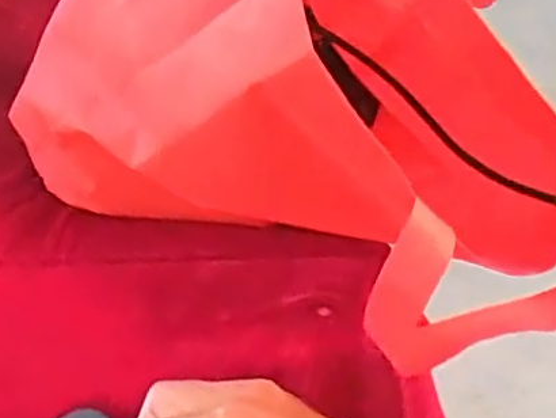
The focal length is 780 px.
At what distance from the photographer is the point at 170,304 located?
0.512m

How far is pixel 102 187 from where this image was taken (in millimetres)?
527

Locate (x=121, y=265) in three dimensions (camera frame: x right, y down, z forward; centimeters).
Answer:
(-10.7, 3.8, 53.9)

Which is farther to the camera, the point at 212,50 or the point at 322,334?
the point at 322,334

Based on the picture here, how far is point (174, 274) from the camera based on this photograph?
531mm

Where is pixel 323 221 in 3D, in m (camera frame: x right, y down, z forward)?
(0.026, 0.007, 0.437)

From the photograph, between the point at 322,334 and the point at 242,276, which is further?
the point at 242,276

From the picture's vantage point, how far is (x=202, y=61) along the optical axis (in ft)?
1.247

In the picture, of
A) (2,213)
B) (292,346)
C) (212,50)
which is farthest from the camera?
(2,213)

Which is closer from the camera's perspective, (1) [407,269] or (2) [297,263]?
(1) [407,269]

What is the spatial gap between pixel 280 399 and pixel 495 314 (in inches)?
5.66

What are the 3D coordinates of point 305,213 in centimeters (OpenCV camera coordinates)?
(1.6, 0.2, 43.4)

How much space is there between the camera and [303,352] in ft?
1.520

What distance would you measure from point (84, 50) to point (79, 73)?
0.049 feet

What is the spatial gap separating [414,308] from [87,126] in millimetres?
243

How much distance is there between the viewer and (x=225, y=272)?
1.726 feet

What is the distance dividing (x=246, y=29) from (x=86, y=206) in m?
0.254

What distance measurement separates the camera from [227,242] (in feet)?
1.769

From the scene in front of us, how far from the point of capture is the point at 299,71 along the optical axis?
1.065 feet

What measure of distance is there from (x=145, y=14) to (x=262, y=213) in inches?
5.06

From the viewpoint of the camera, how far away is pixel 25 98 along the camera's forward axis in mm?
533

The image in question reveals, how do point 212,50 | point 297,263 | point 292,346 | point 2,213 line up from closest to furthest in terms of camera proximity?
point 212,50 → point 292,346 → point 297,263 → point 2,213
